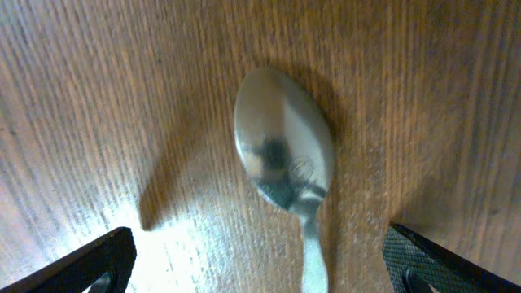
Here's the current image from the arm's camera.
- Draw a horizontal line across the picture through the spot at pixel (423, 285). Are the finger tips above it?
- yes
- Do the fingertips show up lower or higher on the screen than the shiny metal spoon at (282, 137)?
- lower
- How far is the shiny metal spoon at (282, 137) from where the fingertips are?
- 41 mm
